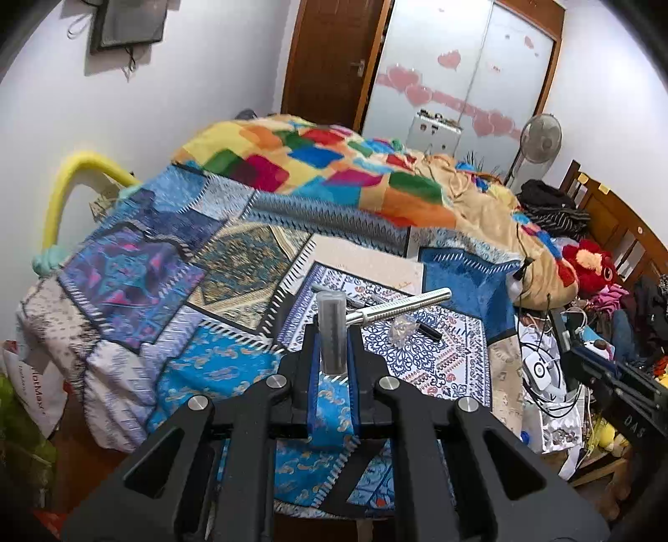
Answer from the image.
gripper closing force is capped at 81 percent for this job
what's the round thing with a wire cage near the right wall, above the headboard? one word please fan
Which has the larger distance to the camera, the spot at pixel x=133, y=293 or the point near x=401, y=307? spot at pixel x=133, y=293
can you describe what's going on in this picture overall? it's a cluttered bedroom seen from above a bed, with a black gripper reaching in from the bottom. the bed is covered in patchwork-style fabric with a few small items lying on it, including a shiny silver rod-like handle and a clear plastic piece. behind it there's a brown door and a pale sliding wardrobe.
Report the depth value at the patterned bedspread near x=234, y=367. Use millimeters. 282
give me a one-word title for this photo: bedroom
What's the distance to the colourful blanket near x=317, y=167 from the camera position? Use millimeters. 697
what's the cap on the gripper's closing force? 81 percent
